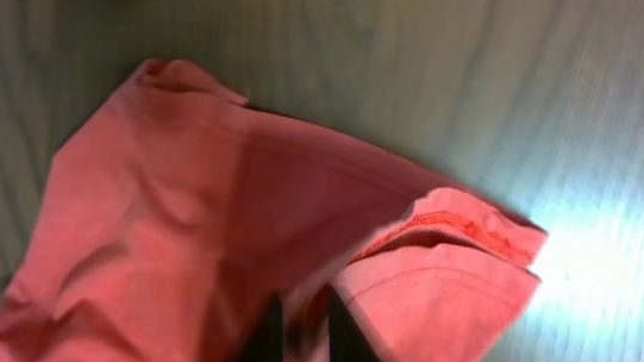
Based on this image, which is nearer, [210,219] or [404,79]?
[404,79]

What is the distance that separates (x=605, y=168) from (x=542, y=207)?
1.31 inches

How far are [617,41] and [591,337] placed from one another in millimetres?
147

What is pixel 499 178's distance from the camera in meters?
0.197

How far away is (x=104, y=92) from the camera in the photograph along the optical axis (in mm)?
212

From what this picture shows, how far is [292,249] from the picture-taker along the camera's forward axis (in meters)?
0.213

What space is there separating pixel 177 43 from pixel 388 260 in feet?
0.523

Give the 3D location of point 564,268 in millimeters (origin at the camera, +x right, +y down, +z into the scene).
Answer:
(123, 44, 201)

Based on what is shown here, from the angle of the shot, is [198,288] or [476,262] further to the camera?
[198,288]

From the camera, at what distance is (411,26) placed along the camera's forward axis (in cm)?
18.9

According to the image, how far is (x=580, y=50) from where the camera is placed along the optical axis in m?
0.183

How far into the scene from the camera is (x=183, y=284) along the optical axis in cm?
22.5

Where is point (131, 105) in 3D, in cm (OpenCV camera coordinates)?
(-10.3, -4.1, 20.2)

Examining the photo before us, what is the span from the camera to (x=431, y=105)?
19.5 cm

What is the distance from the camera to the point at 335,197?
0.680 feet

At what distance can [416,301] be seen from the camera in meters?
0.205

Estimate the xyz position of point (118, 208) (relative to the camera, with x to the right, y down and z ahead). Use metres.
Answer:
(-0.118, 0.016, 0.218)

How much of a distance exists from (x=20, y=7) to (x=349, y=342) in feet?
0.854

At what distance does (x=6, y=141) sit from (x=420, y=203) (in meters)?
0.246

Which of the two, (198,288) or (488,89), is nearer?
(488,89)

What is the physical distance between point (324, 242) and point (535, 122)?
0.395 ft
